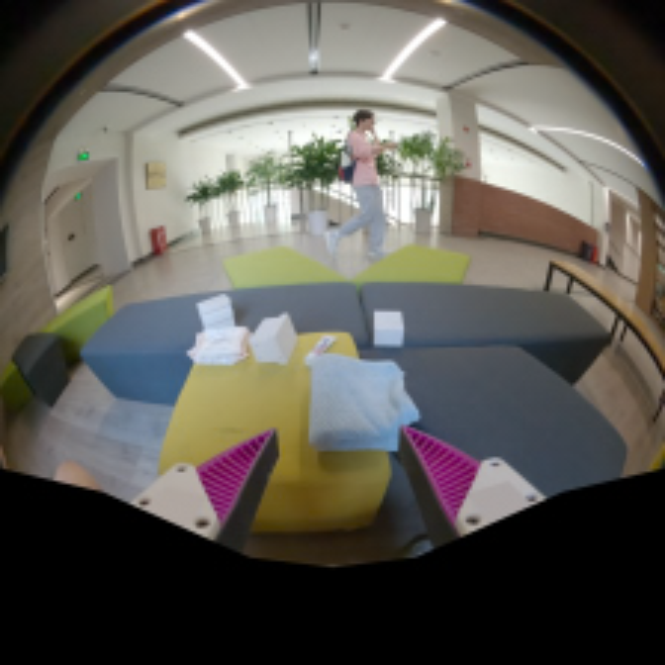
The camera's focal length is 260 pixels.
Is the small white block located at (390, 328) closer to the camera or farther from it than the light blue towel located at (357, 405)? farther
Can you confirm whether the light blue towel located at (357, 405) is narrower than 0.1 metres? no
